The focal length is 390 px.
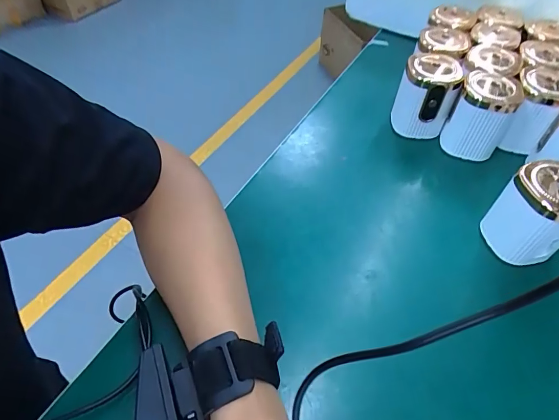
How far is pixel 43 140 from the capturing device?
220 mm

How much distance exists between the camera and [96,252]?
1.169 metres

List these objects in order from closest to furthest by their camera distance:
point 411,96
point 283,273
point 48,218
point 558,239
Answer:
point 48,218 → point 558,239 → point 411,96 → point 283,273

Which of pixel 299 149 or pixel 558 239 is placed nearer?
pixel 558 239

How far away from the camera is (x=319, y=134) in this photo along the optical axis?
0.442m

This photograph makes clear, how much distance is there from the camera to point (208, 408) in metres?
0.205

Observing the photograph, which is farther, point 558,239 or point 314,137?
point 314,137

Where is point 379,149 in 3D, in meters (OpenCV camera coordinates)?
(0.116, -0.070, 0.447)

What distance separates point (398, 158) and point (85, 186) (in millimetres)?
333

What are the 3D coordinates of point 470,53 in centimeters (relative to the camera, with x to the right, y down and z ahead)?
(21.3, -17.4, 43.1)

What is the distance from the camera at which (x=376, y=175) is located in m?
0.449

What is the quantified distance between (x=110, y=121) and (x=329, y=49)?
6.451 feet

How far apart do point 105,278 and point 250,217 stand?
0.921 metres

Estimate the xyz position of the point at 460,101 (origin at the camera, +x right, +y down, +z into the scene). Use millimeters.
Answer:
(184, -110, 395)

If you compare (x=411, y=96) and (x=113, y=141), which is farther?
(x=411, y=96)

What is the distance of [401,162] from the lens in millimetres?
451

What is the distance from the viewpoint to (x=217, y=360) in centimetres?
21.2

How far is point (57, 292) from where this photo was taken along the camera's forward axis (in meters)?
1.145

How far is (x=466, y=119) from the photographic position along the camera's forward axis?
0.400m

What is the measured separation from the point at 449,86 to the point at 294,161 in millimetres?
176

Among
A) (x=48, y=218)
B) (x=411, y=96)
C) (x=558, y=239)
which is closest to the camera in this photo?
(x=48, y=218)

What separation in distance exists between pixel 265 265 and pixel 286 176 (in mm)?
106

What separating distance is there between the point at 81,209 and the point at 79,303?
1049 millimetres
